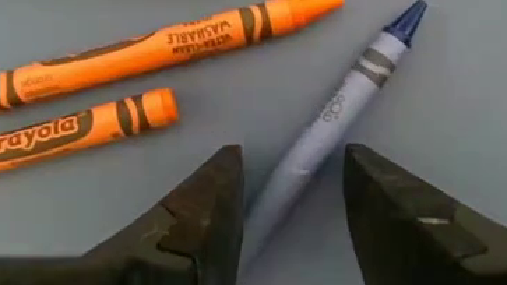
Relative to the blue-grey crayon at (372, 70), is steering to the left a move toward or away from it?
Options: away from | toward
away from
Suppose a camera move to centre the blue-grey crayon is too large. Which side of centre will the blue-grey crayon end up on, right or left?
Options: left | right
left
